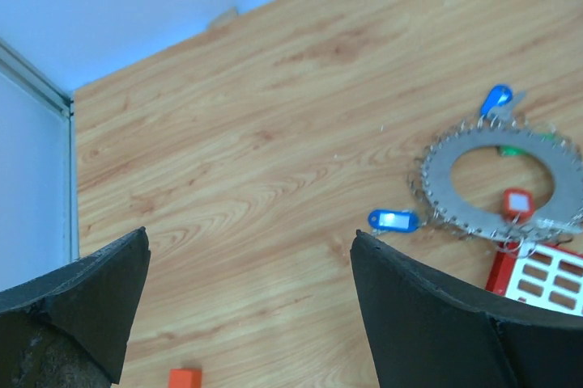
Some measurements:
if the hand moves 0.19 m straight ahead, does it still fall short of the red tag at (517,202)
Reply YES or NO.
NO
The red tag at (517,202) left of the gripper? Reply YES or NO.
NO
